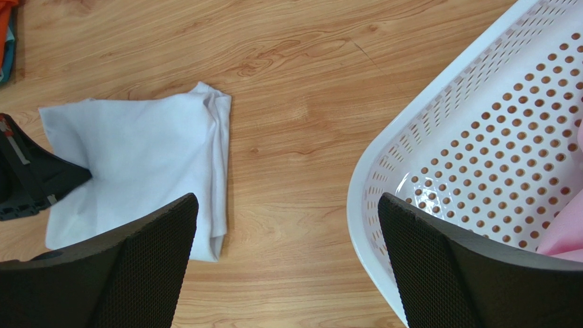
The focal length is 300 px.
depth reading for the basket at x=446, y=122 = 27 centimetres
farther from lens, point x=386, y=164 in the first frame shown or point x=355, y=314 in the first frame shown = Point x=355, y=314 in the first frame shown
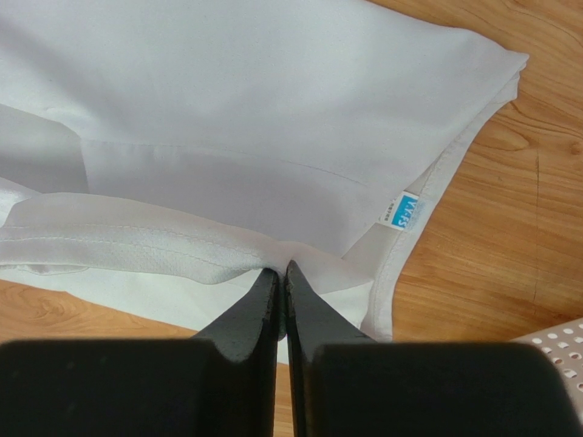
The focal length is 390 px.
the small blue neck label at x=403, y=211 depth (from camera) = 25 centimetres
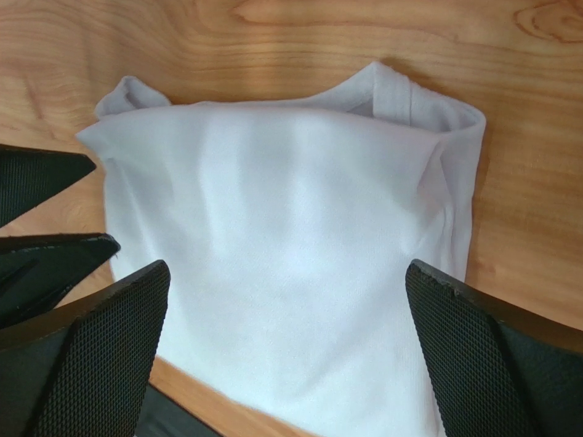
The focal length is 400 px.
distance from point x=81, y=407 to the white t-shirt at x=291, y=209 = 12 centimetres
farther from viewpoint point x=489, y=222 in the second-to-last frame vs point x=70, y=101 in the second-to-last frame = Point x=489, y=222 in the second-to-last frame
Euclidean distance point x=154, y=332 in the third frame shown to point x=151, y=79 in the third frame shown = 18 centimetres
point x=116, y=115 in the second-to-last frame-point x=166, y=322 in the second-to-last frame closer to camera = Point x=116, y=115 in the second-to-last frame
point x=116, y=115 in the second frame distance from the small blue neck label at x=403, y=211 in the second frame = 18 centimetres
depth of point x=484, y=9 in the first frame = 29 centimetres
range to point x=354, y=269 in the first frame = 29 centimetres
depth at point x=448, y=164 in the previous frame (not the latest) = 24 centimetres
